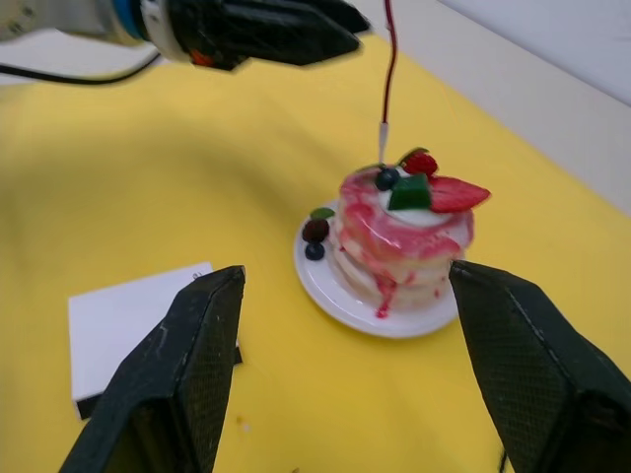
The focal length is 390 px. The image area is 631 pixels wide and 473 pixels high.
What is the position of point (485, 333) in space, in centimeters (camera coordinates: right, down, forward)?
(3.7, 2.2, 8.3)

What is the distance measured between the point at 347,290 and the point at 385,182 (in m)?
0.072

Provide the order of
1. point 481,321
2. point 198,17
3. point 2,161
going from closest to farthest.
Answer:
point 481,321 < point 198,17 < point 2,161

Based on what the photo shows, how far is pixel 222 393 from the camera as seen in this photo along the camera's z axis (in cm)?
8.0

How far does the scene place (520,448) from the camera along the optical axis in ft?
0.230

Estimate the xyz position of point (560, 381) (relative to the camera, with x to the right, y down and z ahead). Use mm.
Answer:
(39, 24, 60)

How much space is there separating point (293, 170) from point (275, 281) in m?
0.117

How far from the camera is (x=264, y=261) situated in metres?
0.272

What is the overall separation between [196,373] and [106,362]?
6.72 inches

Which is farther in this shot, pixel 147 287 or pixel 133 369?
pixel 147 287

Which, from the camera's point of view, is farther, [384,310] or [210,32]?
[384,310]

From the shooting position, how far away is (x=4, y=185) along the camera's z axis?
0.959 feet

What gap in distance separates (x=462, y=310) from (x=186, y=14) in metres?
0.197

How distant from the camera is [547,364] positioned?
63 mm

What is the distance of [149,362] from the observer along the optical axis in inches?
2.45

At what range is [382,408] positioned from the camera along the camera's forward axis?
0.698 feet

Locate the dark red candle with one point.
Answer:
(387,73)

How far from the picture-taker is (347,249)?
0.763ft
